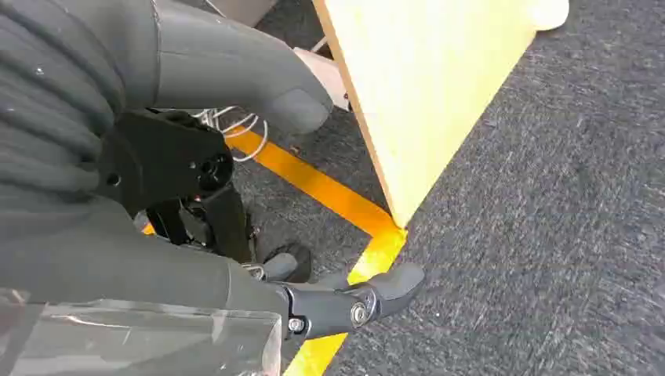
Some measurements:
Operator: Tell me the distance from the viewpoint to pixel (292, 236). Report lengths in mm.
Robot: About 759 millimetres
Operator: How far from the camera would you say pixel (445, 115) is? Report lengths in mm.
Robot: About 583 millimetres
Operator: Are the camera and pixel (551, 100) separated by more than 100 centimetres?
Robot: No
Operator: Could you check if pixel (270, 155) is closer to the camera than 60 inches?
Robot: Yes
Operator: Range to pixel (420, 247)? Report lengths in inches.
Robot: About 26.7 inches
